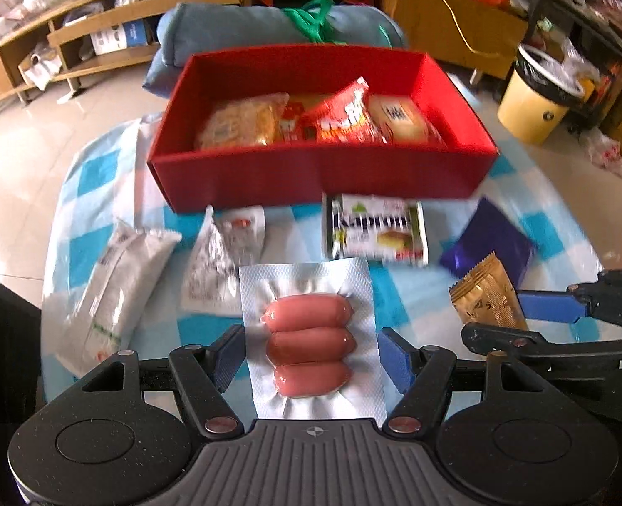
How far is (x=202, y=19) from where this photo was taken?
0.947ft

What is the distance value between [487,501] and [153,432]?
0.07 m

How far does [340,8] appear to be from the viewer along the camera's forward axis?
402 millimetres

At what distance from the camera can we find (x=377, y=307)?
22.8 centimetres

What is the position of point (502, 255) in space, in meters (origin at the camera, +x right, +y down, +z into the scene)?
(0.168, 0.002, 0.238)

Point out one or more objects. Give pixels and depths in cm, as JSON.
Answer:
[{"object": "purple packet", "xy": [490, 238], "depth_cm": 24.5}, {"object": "sausage pack", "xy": [309, 342], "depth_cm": 14.1}, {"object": "silver packet", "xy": [216, 259], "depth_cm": 22.6}, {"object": "wrapped bun", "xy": [399, 118], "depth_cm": 27.0}, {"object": "pale noodle-like pack", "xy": [236, 122], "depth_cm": 26.3}, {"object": "green-and-white cake pack", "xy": [378, 234], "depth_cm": 23.7}]

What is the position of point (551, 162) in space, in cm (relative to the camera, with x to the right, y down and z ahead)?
(81.6, -31.5, 79.4)

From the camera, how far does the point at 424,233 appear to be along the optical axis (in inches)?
9.61

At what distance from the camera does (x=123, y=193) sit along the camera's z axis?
266 millimetres

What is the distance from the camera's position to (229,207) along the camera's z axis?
0.842 ft

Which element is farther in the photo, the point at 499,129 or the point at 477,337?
the point at 499,129

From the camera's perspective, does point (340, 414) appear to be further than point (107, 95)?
No

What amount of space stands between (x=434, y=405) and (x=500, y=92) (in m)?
1.22

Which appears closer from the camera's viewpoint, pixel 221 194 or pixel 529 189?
pixel 221 194

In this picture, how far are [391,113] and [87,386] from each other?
0.997 feet

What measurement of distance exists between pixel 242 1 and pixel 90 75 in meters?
0.75

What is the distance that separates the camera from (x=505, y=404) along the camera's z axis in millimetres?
59

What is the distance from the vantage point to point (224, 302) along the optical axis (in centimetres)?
22.1
